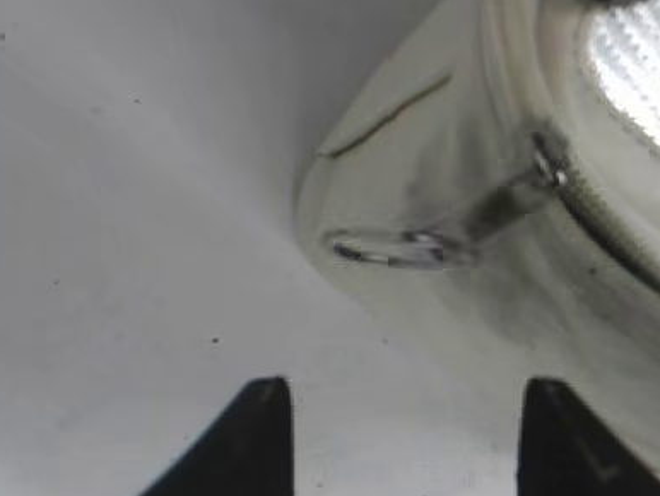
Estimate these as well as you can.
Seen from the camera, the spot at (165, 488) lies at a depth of 0.09 metres.
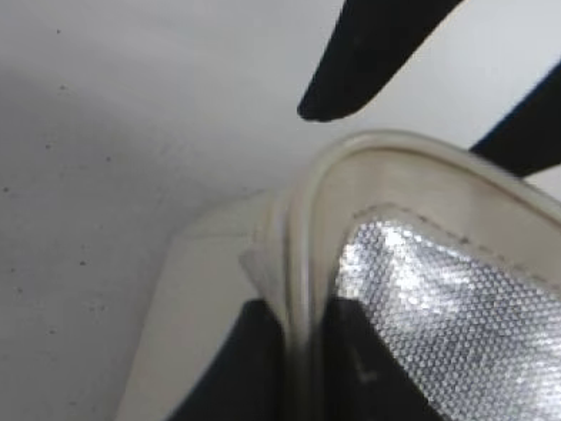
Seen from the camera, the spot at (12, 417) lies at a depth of 0.23 metres.
